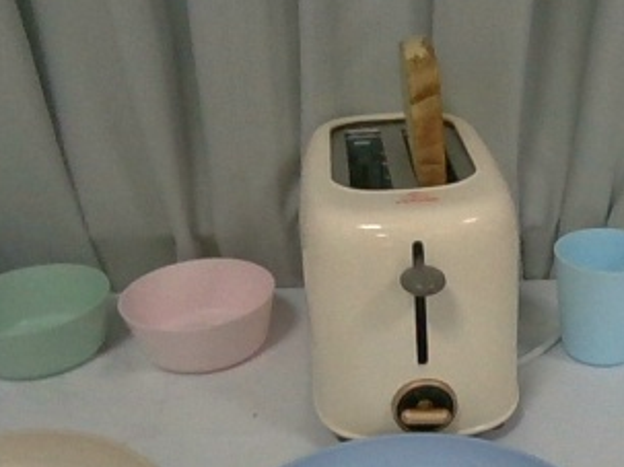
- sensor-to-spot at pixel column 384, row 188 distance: 49.9 cm
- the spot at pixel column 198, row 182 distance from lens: 68.9 cm
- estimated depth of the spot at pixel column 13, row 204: 70.2 cm
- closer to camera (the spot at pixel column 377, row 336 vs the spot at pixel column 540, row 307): the spot at pixel column 377, row 336
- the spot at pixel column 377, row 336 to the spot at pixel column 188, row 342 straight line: 18.3 cm
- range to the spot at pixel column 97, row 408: 58.7 cm
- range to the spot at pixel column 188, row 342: 60.1 cm
